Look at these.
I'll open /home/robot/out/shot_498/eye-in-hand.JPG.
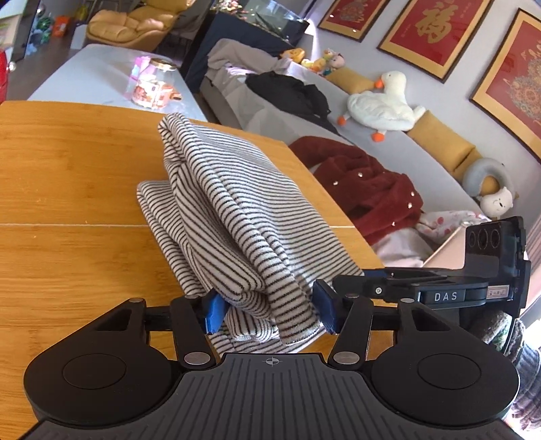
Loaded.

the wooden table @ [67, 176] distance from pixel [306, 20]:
3.1 m.
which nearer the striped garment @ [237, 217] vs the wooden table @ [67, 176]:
The striped garment.
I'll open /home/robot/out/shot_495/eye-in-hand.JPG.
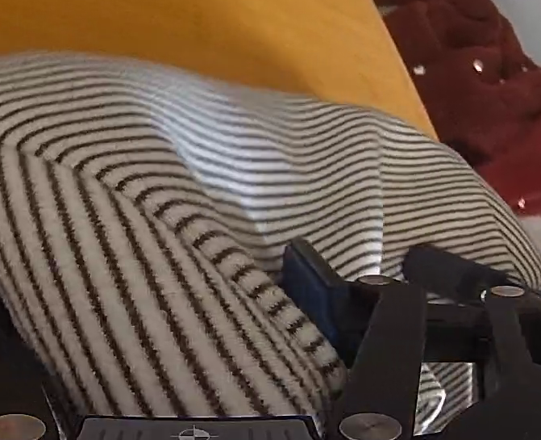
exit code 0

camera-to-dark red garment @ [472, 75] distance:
0.8 m.
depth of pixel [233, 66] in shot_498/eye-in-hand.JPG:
1.8 m.
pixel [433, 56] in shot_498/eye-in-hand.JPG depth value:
1.2 m.
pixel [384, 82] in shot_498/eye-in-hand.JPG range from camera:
1.5 m.
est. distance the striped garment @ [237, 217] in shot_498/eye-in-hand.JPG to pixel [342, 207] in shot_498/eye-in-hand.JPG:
0.7 m.
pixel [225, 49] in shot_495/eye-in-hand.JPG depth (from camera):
0.3 m.
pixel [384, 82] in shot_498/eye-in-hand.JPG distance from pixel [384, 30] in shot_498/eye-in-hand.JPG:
0.6 m.
